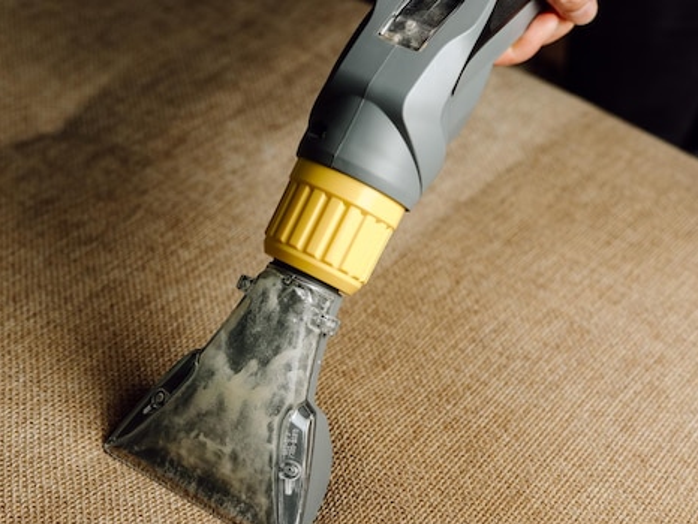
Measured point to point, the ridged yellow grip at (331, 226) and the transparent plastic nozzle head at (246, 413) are 0.096 m apart.
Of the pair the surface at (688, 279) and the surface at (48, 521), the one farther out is the surface at (688, 279).
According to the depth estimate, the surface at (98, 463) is 0.686 m from the camera.
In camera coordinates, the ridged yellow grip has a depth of 0.642 m.
